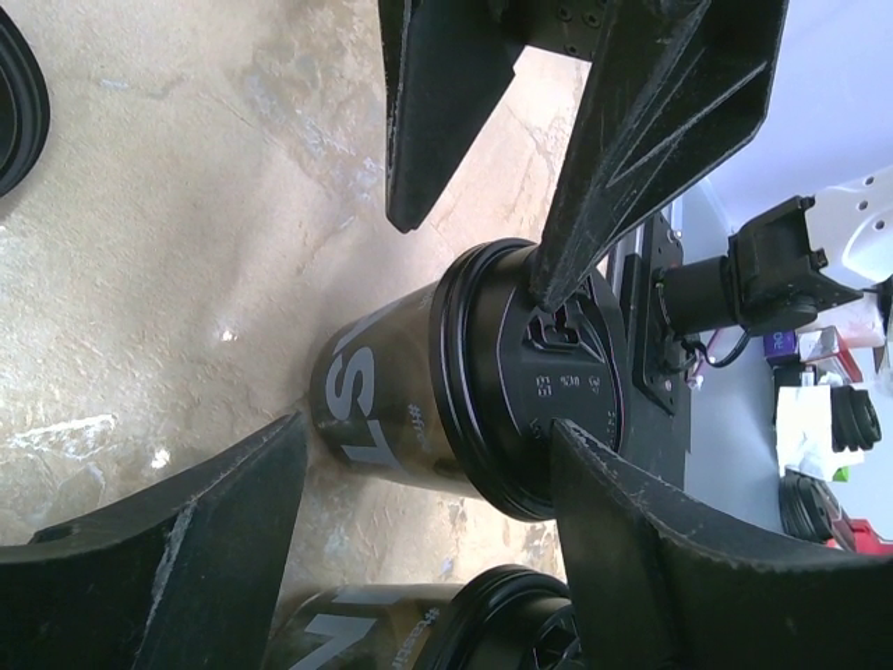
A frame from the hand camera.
### Figure out the distance from the fingertips to the black lid at [32, 115].
[A] 11.6 in
[B] 2.6 in
[C] 24.7 in
[D] 5.5 in
D

